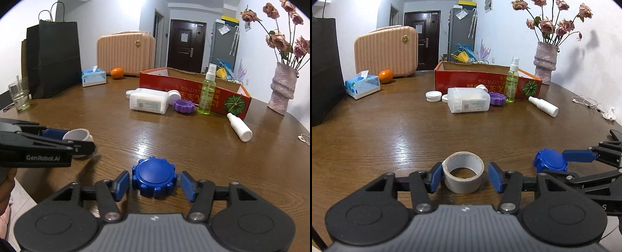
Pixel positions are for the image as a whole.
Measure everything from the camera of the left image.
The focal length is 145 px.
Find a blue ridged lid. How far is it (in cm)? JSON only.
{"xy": [154, 179], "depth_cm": 14.7}
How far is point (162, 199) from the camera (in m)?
0.150
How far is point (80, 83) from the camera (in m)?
0.578
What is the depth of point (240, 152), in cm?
23.0
